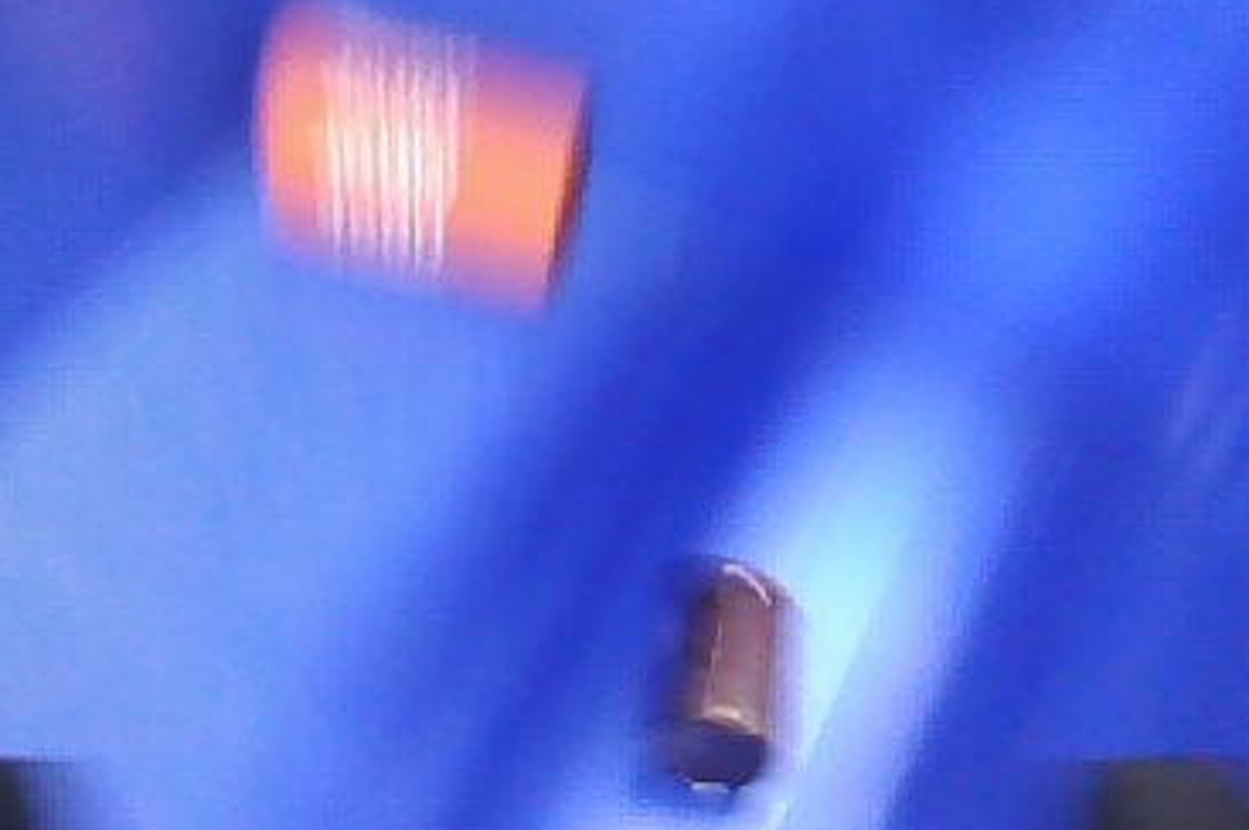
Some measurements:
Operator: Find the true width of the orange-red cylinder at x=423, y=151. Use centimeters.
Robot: Approx. 8.9 cm.
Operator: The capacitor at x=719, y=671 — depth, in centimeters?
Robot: Approx. 38.0 cm.
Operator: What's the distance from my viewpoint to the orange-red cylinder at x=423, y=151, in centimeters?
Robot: Approx. 44.8 cm.
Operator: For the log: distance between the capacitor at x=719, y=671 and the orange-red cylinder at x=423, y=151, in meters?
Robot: Approx. 0.162 m.
